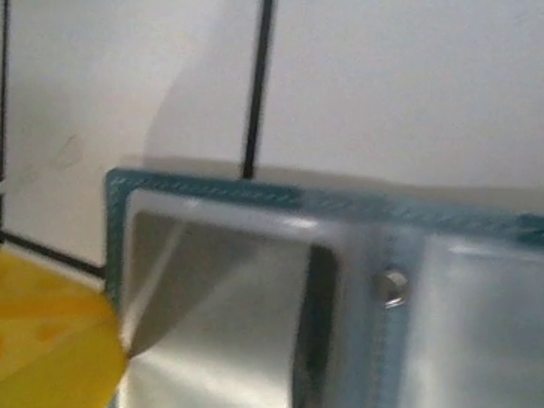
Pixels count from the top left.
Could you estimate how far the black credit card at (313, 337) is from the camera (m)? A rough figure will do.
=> 0.12 metres
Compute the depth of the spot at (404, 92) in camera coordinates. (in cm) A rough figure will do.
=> 11 centimetres
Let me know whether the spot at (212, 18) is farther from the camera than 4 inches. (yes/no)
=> Yes
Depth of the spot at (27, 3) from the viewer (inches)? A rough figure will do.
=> 7 inches
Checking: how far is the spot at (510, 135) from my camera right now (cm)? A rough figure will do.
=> 9 centimetres
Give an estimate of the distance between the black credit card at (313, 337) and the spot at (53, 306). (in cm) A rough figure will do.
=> 6 centimetres
